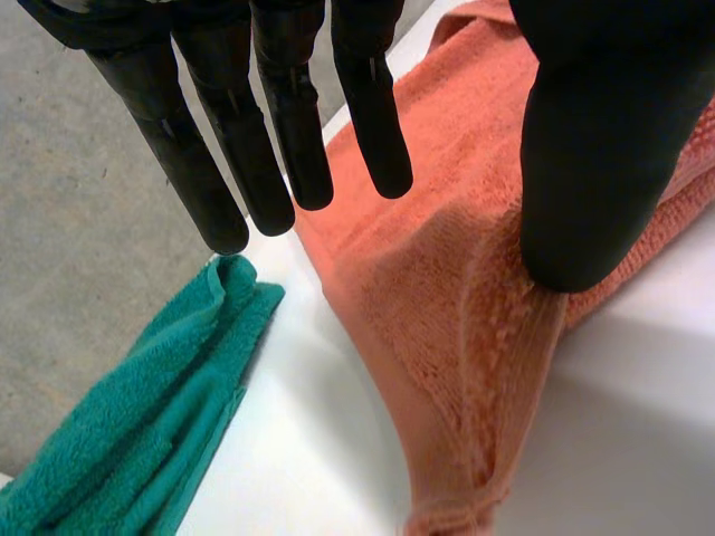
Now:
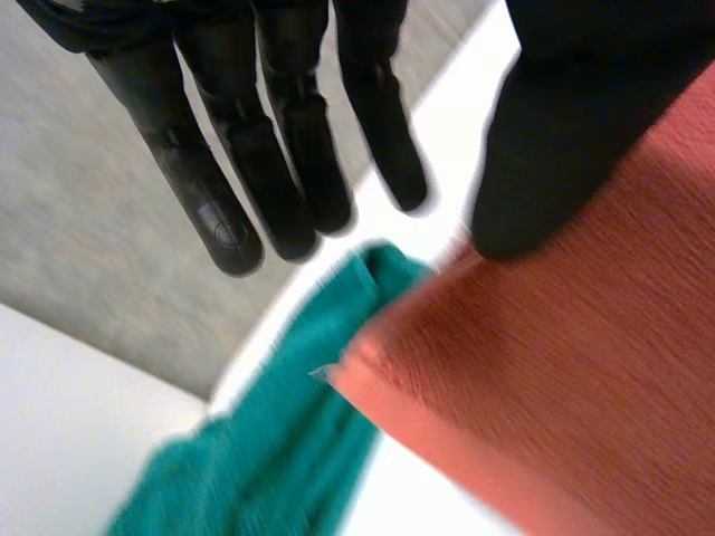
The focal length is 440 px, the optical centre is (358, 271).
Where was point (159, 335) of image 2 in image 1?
out of view
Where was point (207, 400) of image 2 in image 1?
hidden
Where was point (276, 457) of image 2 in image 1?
[98, 475]
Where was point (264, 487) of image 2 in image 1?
[78, 512]
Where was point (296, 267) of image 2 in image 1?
hidden
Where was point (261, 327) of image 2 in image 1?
hidden
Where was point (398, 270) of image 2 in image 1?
[251, 285]
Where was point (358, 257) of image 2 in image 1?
[210, 269]
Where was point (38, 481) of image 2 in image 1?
out of view
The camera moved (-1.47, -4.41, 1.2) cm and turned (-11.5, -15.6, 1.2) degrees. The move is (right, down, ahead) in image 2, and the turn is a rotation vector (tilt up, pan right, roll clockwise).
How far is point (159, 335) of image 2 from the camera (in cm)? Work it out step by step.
Match in image 1: out of view, so can't triangulate
Depth: about 55.0 cm
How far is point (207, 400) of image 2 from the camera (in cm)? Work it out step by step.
Match in image 1: hidden, so can't triangulate
Depth: about 57.3 cm
